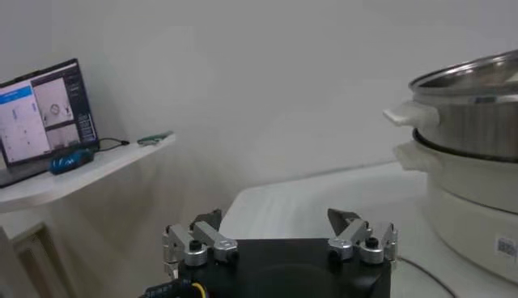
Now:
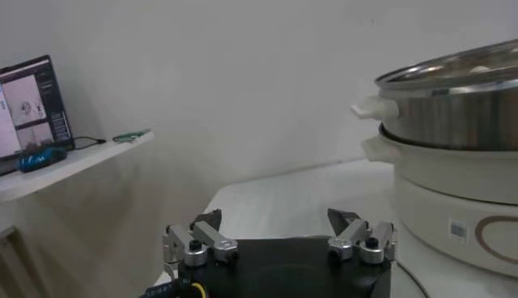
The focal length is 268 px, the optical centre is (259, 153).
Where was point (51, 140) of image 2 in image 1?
[78, 141]
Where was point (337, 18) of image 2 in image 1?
[364, 18]
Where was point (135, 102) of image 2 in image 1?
[158, 104]
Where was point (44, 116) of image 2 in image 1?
[71, 117]
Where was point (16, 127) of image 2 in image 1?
[46, 128]
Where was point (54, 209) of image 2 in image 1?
[79, 207]
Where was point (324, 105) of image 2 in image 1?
[348, 108]
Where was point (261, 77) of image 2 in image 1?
[283, 79]
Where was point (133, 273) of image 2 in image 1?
[153, 272]
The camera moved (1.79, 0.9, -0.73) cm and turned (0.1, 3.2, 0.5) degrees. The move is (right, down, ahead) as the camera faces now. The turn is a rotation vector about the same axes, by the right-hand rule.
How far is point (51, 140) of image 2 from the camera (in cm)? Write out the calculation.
Match in image 1: (78, 141)
Lens distortion: small
Corrected for the turn = (78, 141) rotated by (-0.1, -3.2, -0.5) degrees = (55, 143)
Shift in x = 55 − 51 = 4 px, too small to triangulate
Estimated depth ≈ 74.3 cm
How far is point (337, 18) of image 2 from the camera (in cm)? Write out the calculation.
Match in image 1: (364, 18)
Lens distortion: small
Corrected for the turn = (364, 18) rotated by (-0.1, -3.2, -0.5) degrees = (346, 20)
Shift in x = 346 − 337 = 9 px, too small to triangulate
Estimated depth ≈ 61.7 cm
